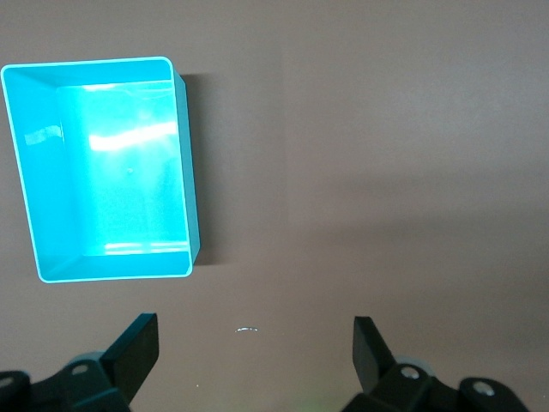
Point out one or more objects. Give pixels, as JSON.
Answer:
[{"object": "bin", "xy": [190, 188]}]

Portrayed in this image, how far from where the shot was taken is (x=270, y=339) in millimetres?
645

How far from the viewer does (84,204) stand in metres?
0.594

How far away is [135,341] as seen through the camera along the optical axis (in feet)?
0.421

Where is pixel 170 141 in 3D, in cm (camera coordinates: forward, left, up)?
(57.7, 18.6, 11.9)

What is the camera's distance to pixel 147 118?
56.9 centimetres

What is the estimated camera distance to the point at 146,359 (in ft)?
0.456

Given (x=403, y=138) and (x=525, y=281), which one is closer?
(x=403, y=138)

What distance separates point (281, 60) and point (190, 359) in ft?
1.904

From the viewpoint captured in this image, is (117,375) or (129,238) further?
(129,238)

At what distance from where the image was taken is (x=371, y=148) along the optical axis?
579 mm

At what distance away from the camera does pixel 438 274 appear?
0.622m

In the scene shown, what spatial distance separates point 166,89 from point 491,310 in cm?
72.5

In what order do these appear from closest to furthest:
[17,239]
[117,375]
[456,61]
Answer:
[117,375]
[456,61]
[17,239]

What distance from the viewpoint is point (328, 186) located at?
0.591 metres

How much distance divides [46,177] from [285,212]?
1.295ft

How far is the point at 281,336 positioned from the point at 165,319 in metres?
0.225

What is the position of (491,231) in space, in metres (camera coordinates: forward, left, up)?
(0.608, -0.394, -0.040)
